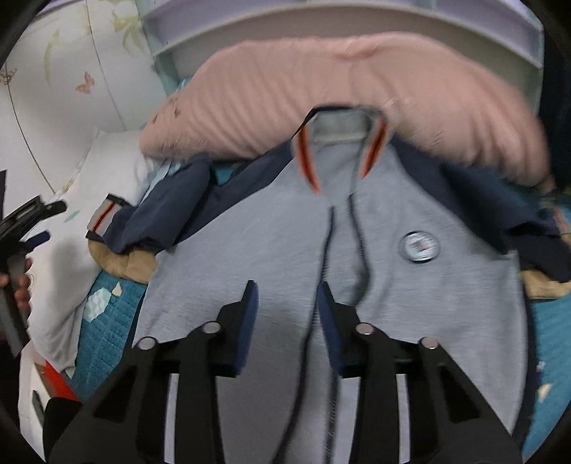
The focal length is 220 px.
**Work out how far the spot at (229, 215) is from the camera's viewpoint. (Unit: cm) Return JSON.**
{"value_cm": 29.8}

**Depth reading at the spot at (196, 303) (cm)? Return JSON.**
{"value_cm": 21.8}

**Give me the depth of the spot at (244, 391). (Unit: cm) Return JSON.**
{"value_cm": 16.7}

**What's the distance to the spot at (201, 187) from the camera position (cm)? Return JSON.**
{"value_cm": 30.2}

**Between the spot at (196, 303) and the spot at (196, 178), how far is it (cm)? Return JSON.**
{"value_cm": 18.2}

